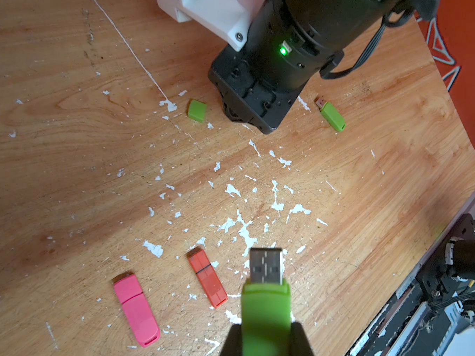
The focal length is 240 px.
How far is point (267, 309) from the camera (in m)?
0.085
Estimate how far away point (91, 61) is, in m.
0.227
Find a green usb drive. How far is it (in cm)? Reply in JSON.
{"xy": [266, 322], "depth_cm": 8.5}
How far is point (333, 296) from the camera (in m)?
0.305
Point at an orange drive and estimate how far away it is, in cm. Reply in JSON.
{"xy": [208, 278], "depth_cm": 23.6}
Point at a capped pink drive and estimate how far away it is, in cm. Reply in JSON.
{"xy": [136, 314], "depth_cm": 20.7}
